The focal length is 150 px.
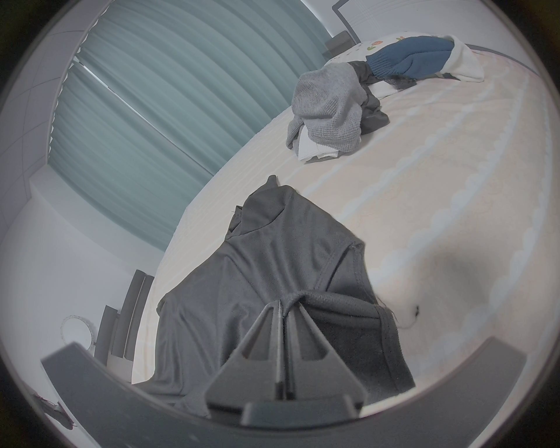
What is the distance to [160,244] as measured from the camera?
198.3 centimetres

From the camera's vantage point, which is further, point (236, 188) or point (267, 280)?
point (236, 188)

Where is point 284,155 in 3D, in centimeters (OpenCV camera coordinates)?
(1.3, -17.5, 36.6)

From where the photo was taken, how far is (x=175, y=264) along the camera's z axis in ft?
1.72

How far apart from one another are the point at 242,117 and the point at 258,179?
110.8 centimetres

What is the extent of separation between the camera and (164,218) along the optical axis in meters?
1.68

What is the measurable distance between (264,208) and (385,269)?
185 millimetres

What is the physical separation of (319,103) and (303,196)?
0.16m

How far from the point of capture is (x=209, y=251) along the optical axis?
0.35 metres

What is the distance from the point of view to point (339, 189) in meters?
0.18

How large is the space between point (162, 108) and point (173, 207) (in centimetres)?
110.2

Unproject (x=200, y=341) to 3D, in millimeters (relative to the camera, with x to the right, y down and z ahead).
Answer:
(-128, 189, 189)

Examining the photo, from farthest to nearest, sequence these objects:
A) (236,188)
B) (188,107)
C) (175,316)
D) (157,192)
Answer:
(157,192), (188,107), (236,188), (175,316)

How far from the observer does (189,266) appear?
0.40 metres

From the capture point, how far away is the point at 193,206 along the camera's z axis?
0.99m

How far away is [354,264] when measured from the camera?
12.1cm

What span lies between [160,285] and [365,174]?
0.83 m

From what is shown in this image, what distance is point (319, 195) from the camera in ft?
0.67

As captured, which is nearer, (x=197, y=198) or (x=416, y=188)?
(x=416, y=188)

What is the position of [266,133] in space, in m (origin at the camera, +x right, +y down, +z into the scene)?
(-0.068, -0.480, 0.724)

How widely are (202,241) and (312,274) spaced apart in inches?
15.14

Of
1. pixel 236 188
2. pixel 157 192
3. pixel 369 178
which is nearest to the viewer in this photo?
pixel 369 178
